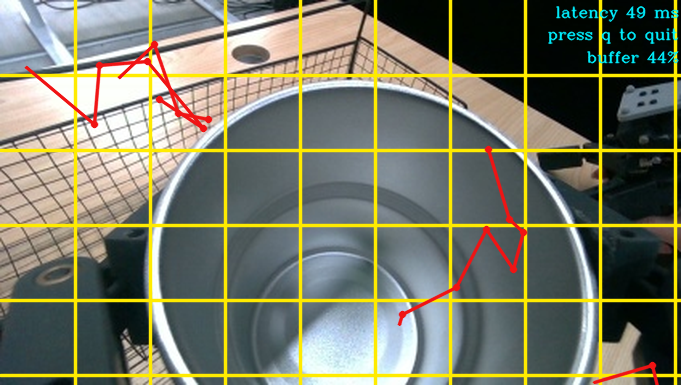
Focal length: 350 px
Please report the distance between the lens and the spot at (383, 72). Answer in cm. 47.5 centimeters
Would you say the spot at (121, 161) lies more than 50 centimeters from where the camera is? No
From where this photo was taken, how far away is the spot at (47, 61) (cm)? 138.8 centimeters
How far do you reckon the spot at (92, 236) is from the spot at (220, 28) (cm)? 35.4 centimeters
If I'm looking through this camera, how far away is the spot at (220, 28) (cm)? 49.3 centimeters
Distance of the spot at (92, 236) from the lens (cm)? 26.2 centimeters
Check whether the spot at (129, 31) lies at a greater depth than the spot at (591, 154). Yes
